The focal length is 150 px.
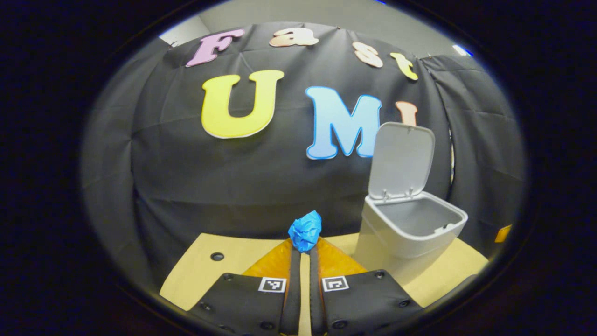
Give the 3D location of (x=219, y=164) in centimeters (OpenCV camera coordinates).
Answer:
(-28.9, -2.6, 48.5)

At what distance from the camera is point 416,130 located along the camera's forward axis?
0.27 meters

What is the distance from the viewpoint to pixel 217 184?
1.622ft

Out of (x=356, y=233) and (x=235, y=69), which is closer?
(x=235, y=69)

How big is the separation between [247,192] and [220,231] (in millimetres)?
259

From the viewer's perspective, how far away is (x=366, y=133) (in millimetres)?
553

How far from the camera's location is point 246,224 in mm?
537

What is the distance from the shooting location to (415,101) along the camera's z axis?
583 mm

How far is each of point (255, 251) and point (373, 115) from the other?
805mm

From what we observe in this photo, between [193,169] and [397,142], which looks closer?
[397,142]

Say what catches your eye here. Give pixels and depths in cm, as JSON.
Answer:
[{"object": "paper", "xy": [305, 230], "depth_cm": 11.2}, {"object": "bin", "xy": [410, 228], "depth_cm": 31.9}]

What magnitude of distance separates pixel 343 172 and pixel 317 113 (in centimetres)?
27.2

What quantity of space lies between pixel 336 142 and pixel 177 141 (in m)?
0.64

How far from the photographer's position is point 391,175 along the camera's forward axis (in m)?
0.32

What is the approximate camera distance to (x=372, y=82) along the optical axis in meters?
0.53

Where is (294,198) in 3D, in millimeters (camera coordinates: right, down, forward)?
(-22, 116, 542)

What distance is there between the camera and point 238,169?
19.66 inches
